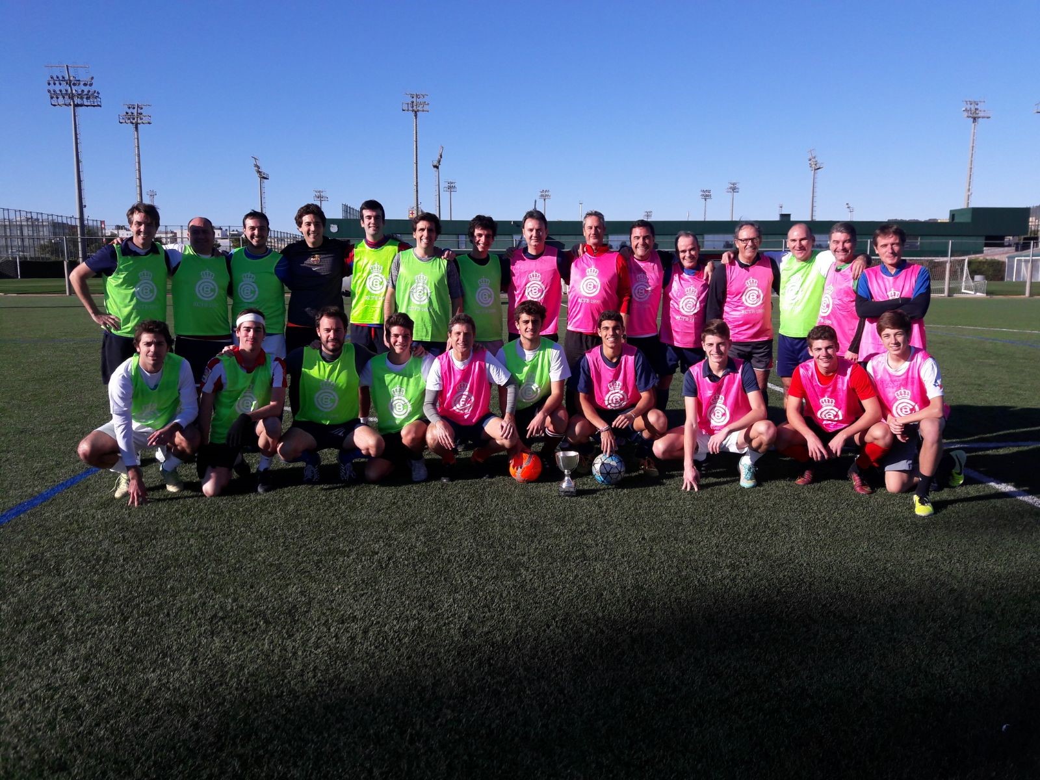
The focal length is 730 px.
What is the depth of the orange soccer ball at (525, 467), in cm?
468.0
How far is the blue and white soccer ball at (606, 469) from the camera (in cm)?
466.0
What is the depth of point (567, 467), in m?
4.418
